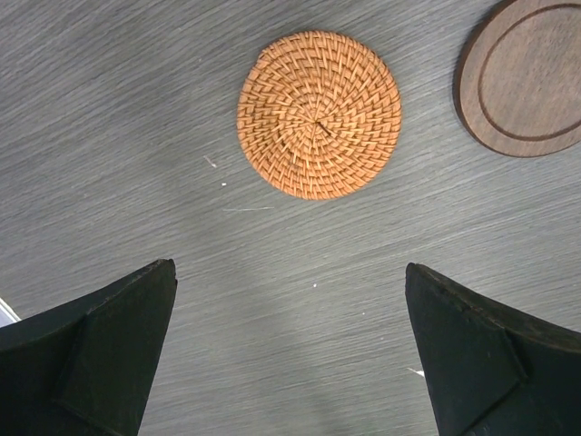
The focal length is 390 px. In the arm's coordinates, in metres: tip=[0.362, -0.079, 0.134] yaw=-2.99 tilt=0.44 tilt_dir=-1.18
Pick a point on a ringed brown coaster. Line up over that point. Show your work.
Ringed brown coaster: at (319, 108)
Where the gripper would land: (311, 173)
Offset right in the image ≈ 0.003 m
Offset up in the image ≈ 0.041 m
Image right, in the arm's axes = (cos(yaw), sin(yaw)) = (cos(-2.99), sin(-2.99)) = (-0.989, -0.151)
Image up, in the arm's axes = (-sin(yaw), cos(yaw)) = (0.151, -0.989)
Move = offset right × image right + offset up × image up = 0.003 × (-0.989, -0.151) + 0.041 × (0.151, -0.989) = (0.003, -0.041) m
Goal = tip + move = (0.362, -0.079) + (0.003, -0.041) = (0.365, -0.120) m
Length of the move = √(0.003² + (-0.041)²) = 0.041 m
Lined up before the move (within 0.02 m)? 0.041 ≥ 0.02, so no
